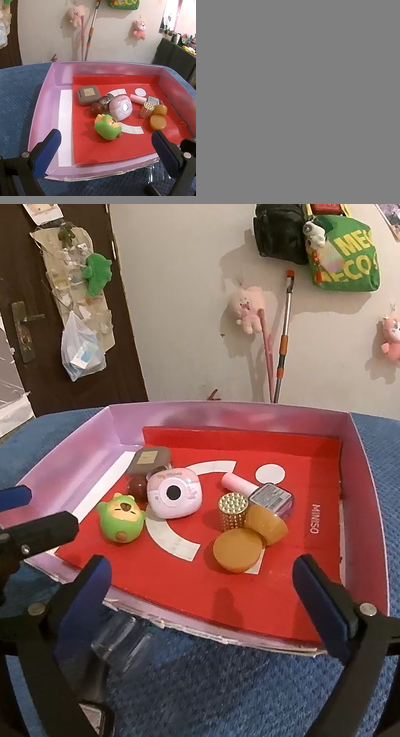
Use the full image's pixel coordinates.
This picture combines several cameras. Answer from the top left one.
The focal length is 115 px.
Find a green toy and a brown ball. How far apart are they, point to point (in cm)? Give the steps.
Green toy: pixel (107, 127), depth: about 17.3 cm
Brown ball: pixel (96, 108), depth: about 21.9 cm
Gap across the image: about 3.3 cm
Depth gap = 21.9 - 17.3 = 4.6 cm
Distance = sqrt(gap across the image^2 + depth gap^2) = sqrt(3.3^2 + 4.6^2) = 5.7 cm
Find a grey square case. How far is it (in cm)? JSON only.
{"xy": [88, 95], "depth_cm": 24.2}
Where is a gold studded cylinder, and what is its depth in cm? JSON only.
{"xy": [147, 111], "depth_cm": 22.8}
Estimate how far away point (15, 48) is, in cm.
86.8
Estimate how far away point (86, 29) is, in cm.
108.2
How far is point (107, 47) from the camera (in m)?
1.277
